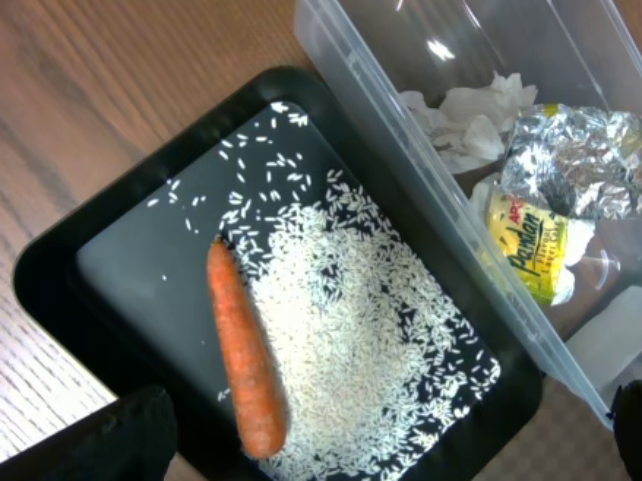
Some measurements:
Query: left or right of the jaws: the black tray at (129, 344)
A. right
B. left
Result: B
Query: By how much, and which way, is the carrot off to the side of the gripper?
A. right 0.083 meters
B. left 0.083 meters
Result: B
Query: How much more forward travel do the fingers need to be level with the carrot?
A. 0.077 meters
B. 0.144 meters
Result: B
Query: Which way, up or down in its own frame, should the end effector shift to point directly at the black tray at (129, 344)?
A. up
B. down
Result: B
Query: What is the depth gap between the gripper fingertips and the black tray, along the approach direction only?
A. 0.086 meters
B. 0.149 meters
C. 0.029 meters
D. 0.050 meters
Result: B
